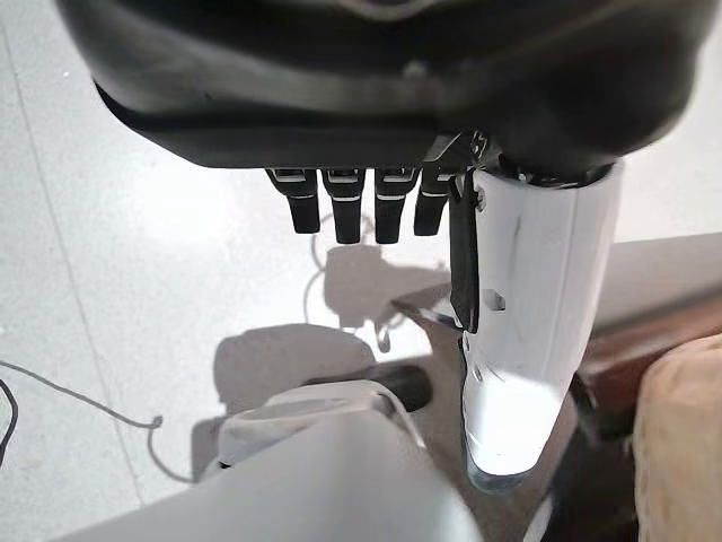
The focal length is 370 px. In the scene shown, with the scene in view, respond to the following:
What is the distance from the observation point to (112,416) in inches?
18.67

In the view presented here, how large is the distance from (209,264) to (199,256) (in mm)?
18

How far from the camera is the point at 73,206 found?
508 millimetres

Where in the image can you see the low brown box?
(633, 350)

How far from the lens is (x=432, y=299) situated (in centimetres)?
53.1

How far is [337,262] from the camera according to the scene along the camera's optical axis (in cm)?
53.0

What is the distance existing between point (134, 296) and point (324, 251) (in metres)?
0.26

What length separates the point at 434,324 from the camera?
0.53m

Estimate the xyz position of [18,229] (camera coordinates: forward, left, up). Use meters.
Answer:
(0.498, 0.484, 0.048)

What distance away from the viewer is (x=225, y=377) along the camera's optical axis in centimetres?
49.3

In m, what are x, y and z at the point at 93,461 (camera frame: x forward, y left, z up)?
(0.465, 0.356, -0.252)

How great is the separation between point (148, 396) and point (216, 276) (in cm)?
17.8

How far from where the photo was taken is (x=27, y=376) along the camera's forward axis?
1.553ft

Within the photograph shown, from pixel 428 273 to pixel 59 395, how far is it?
20.40 inches

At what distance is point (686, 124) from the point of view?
57.0 centimetres
